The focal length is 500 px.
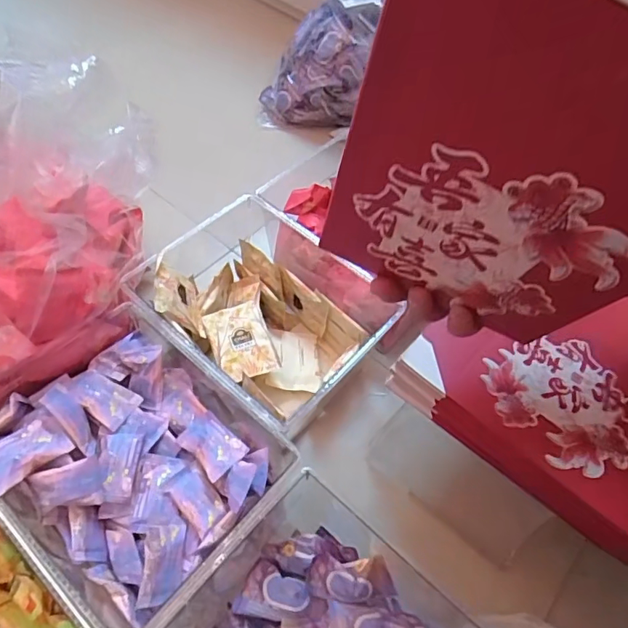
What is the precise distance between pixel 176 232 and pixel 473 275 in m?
0.635

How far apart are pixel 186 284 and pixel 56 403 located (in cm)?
20.1

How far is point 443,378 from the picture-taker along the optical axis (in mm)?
440

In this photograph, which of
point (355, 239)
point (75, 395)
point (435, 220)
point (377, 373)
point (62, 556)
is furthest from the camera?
point (377, 373)

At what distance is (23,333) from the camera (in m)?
0.453

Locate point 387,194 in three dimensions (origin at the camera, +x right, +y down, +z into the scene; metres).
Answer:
(0.037, -0.060, 0.248)

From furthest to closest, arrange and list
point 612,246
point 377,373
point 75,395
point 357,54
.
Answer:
1. point 357,54
2. point 377,373
3. point 75,395
4. point 612,246

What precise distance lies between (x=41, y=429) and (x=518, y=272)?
0.415 m

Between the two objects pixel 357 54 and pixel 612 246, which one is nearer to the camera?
pixel 612 246

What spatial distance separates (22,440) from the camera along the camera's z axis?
434mm

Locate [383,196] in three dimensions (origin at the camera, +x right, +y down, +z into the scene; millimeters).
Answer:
(35, -59, 250)

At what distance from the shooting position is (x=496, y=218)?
0.223m

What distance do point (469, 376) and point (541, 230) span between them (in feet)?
0.813

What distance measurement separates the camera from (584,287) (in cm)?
23.9

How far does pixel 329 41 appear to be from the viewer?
818 mm

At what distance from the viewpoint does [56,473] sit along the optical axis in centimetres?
43.5

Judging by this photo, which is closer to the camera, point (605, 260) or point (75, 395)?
point (605, 260)

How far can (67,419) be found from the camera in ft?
1.472

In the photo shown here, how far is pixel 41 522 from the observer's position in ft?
1.432

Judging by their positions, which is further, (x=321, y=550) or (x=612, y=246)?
(x=321, y=550)

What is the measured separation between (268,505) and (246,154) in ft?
2.531

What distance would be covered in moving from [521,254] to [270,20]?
4.081ft

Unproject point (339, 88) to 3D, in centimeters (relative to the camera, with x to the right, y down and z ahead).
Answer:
(4.3, -38.5, 84.7)
